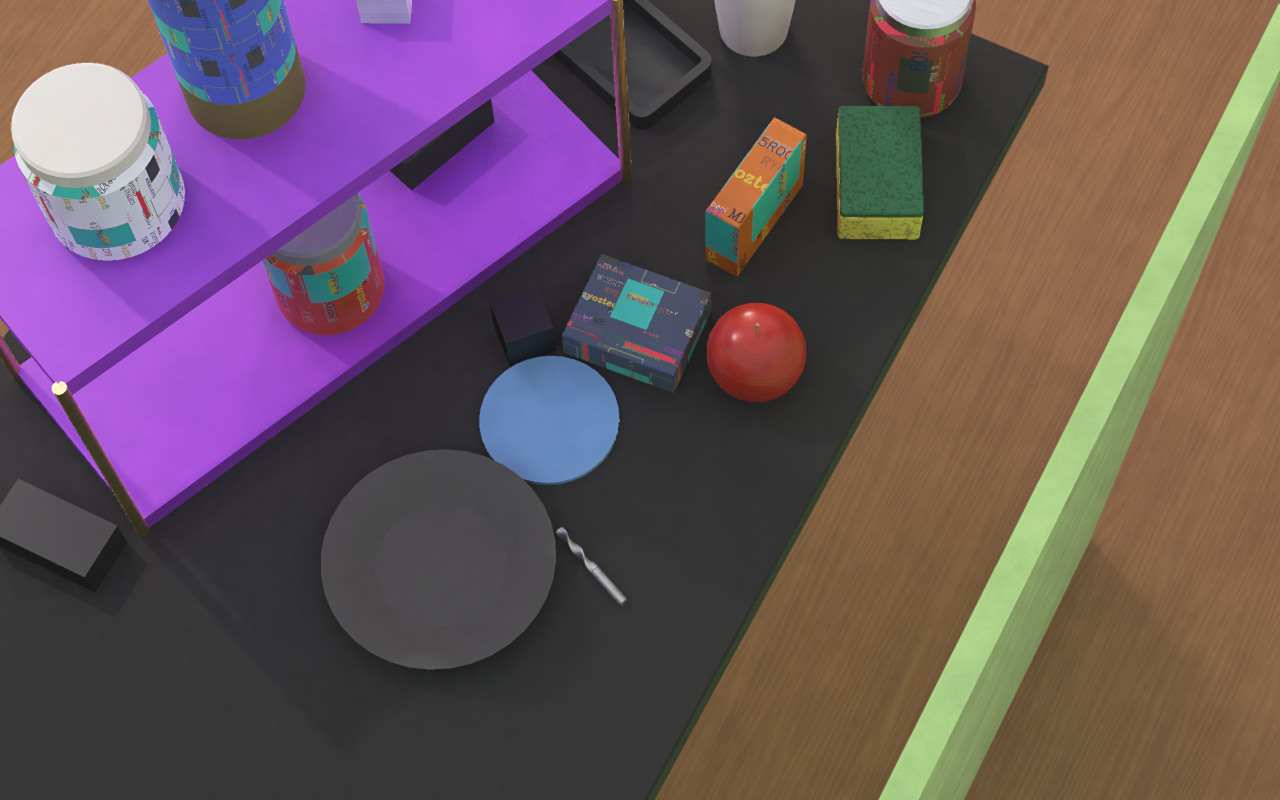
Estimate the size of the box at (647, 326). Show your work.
Physical size ≈ 8.7 cm
Edge pixels: (578, 301), (695, 344)
Size in pixels = sqrt((695 - 578)^2 + (344 - 301)^2) = 125 px
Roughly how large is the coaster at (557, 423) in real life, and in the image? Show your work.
Physical size ≈ 9.6 cm
Edge pixels: (495, 382), (605, 456)
Size in pixels = sqrt((605 - 495)^2 + (456 - 382)^2) = 133 px
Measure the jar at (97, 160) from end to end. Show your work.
Physical size ≈ 12.0 cm
Edge pixels: (53, 70), (143, 251)
Size in pixels = sqrt((143 - 53)^2 + (251 - 70)^2) = 202 px
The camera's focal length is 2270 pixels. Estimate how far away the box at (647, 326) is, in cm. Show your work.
Depth = focal length * physical size / size in pixels = 2270 * 8.7 / 125 = 158.0 cm
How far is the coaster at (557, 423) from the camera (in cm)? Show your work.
Depth = focal length * physical size / size in pixels = 2270 * 9.6 / 133 = 163.8 cm
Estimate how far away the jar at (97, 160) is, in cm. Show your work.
Depth = focal length * physical size / size in pixels = 2270 * 12.0 / 202 = 134.9 cm
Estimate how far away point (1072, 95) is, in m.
2.600
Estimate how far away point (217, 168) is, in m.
1.406
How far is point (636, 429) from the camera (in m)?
1.571
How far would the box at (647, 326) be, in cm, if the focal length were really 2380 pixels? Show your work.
Depth = focal length * physical size / size in pixels = 2380 * 8.7 / 125 = 165.6 cm
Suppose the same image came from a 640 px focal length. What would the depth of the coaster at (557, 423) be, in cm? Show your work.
Depth = focal length * physical size / size in pixels = 640 * 9.6 / 133 = 46.2 cm
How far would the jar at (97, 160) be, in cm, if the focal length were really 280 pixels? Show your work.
Depth = focal length * physical size / size in pixels = 280 * 12.0 / 202 = 16.6 cm
